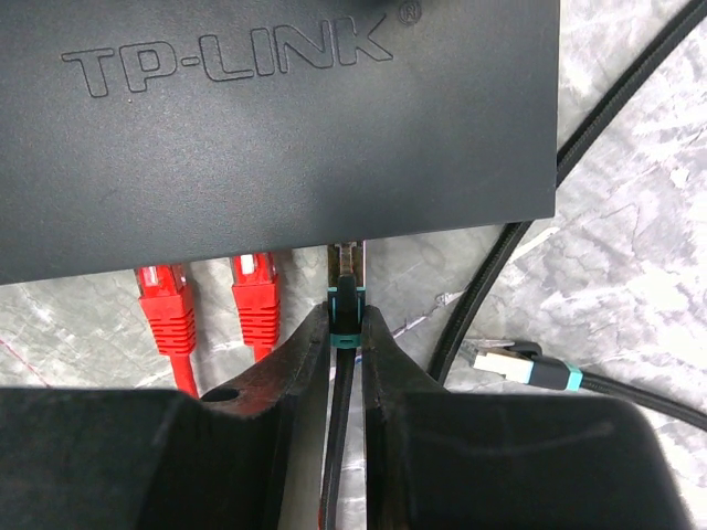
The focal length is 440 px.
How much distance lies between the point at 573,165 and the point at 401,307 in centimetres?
7.2

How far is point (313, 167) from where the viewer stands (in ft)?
0.367

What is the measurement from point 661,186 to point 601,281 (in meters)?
0.036

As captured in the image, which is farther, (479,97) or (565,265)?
(565,265)

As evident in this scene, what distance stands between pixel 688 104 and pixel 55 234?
0.190m

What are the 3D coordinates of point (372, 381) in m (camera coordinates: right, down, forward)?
(0.002, 0.023, 0.084)

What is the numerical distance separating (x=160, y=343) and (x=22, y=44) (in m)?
0.088

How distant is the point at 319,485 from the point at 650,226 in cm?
13.3

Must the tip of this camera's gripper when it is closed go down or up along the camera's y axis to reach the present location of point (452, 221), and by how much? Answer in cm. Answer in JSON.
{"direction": "up", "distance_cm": 3.0}

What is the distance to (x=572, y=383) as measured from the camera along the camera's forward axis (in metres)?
0.151

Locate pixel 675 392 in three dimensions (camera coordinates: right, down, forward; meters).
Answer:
(0.123, 0.051, 0.168)

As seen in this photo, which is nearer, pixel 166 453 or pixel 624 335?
pixel 166 453

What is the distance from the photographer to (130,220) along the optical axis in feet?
0.379

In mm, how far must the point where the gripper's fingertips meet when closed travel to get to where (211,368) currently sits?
54

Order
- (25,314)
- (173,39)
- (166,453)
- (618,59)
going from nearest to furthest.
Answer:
(166,453)
(173,39)
(618,59)
(25,314)

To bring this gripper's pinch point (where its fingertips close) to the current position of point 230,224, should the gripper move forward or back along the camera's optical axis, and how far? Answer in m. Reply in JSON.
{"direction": "back", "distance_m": 0.033}

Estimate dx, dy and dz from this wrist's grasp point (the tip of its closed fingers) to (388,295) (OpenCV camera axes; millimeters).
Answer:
(15, -7, 1)

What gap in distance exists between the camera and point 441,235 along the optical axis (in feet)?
0.474

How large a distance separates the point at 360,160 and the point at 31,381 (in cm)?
14.7

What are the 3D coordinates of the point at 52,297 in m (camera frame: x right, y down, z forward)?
(-0.106, 0.012, 0.147)

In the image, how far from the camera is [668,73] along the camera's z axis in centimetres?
13.0

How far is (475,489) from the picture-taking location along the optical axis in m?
0.030

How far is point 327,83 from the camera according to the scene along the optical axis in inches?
4.16

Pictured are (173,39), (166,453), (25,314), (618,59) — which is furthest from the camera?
(25,314)

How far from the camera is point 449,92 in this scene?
107 mm

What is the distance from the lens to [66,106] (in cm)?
10.6

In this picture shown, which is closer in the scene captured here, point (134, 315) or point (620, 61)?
point (620, 61)
